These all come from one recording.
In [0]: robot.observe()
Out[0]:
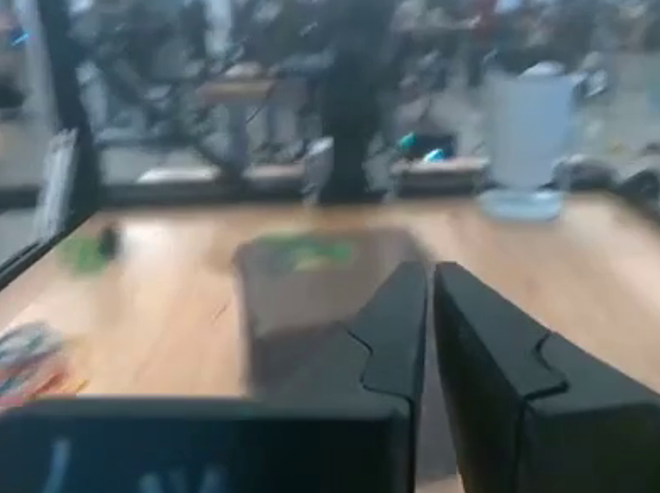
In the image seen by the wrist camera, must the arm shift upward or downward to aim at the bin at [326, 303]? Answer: down
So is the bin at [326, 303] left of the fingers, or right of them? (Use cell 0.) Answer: left
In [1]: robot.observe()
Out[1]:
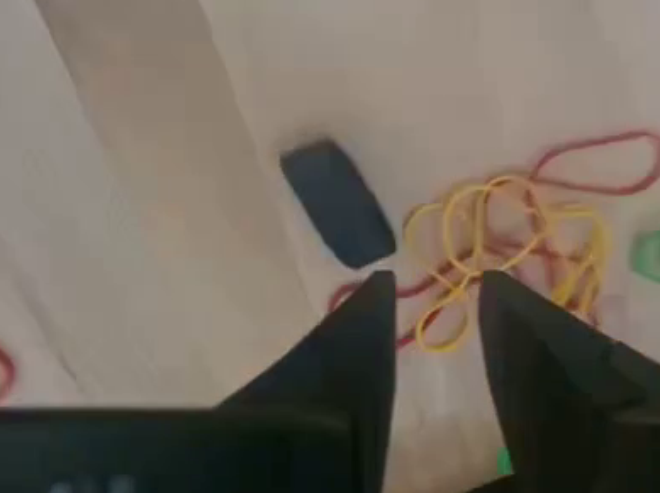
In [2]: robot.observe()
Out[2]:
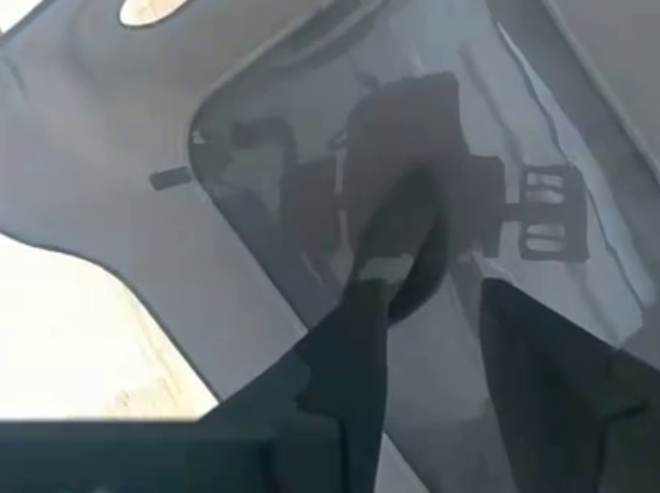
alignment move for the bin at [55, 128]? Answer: 11.2 centimetres to the left, then 1.9 centimetres up
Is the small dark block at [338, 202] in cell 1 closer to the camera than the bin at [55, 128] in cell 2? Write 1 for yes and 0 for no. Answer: 0
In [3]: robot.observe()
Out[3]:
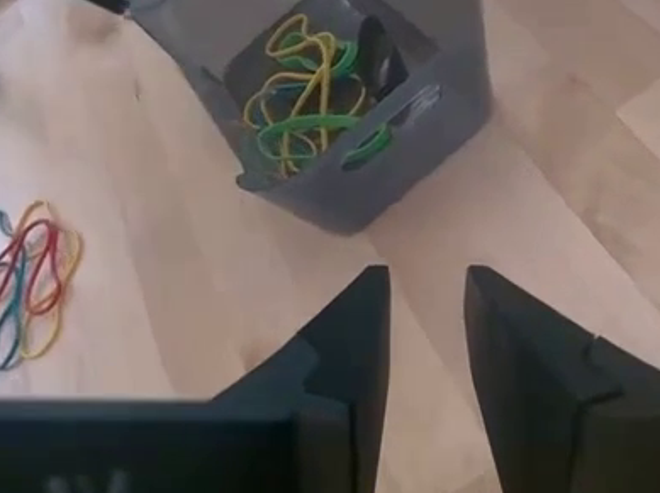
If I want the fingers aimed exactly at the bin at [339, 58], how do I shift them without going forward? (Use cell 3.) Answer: 3.0 centimetres to the left, then 2.4 centimetres up
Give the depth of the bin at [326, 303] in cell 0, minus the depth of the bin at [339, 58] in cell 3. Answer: 12.3 centimetres
